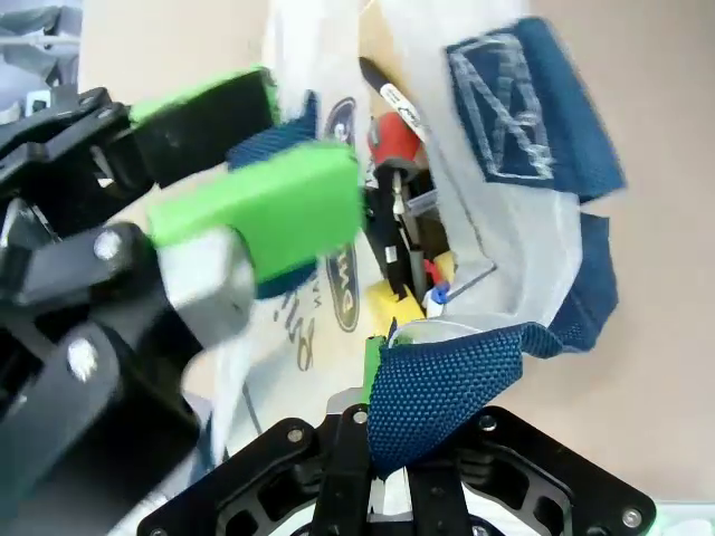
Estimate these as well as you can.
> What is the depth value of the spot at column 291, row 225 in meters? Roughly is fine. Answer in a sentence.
In camera coordinates, the spot at column 291, row 225 has a depth of 0.08 m.
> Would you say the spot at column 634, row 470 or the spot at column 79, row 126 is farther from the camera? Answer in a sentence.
Between the spot at column 79, row 126 and the spot at column 634, row 470, the one that lies farther from the camera is the spot at column 634, row 470.
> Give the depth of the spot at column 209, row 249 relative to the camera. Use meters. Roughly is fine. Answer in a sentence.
In this image, the depth of the spot at column 209, row 249 is roughly 0.07 m.
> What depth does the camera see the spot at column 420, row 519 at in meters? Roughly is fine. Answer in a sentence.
The spot at column 420, row 519 has a depth from the camera of 0.07 m.
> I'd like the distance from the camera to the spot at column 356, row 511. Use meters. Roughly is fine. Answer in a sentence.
From where the picture was taken, the spot at column 356, row 511 is about 0.07 m away.
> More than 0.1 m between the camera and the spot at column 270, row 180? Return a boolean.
false
